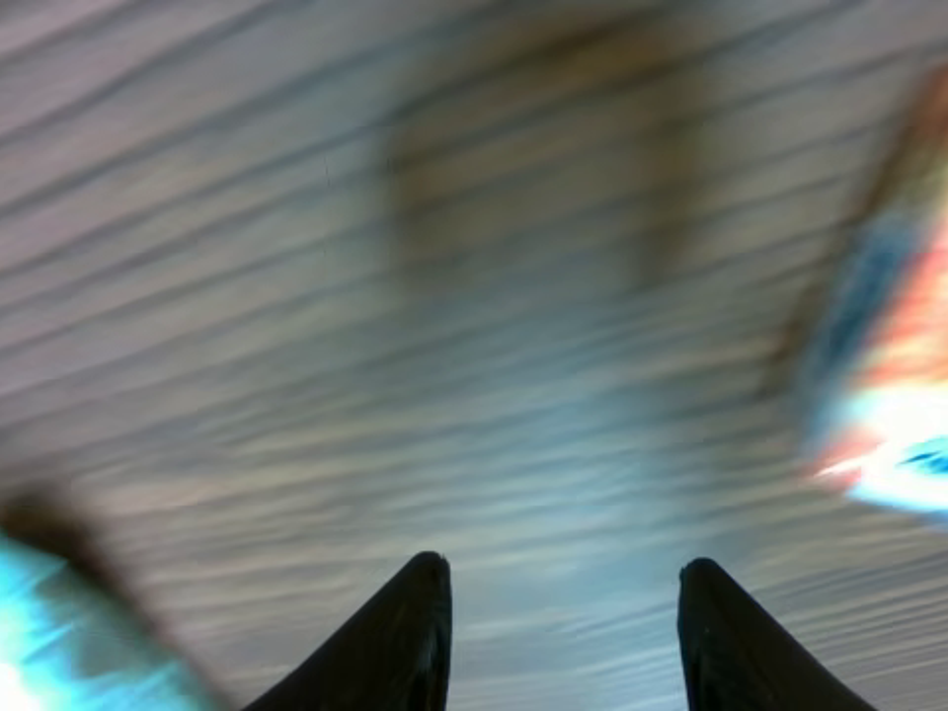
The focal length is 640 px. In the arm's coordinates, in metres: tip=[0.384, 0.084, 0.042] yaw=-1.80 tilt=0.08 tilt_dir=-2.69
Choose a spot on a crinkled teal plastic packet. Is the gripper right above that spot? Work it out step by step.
Crinkled teal plastic packet: at (48, 650)
Going straight down, the gripper lands at: (561, 411)
Error right in the image ≈ -0.108 m
Error up in the image ≈ -0.043 m
Image right, in the arm's axes = (cos(yaw), sin(yaw)) = (cos(-1.80), sin(-1.80)) = (-0.227, -0.974)
Image up, in the arm's axes = (-sin(yaw), cos(yaw)) = (0.974, -0.227)
Move = error right × image right + error up × image up = -0.108 × (-0.227, -0.974) + (-0.043) × (0.974, -0.227) = (-0.017, 0.115) m
New position = tip + move = (0.384, 0.084) + (-0.017, 0.115) = (0.367, 0.199) m
Length of the move = √((-0.017)² + 0.115²) = 0.116 m
Lined up (within 0.02 m)? 0.116 ≥ 0.02, so no
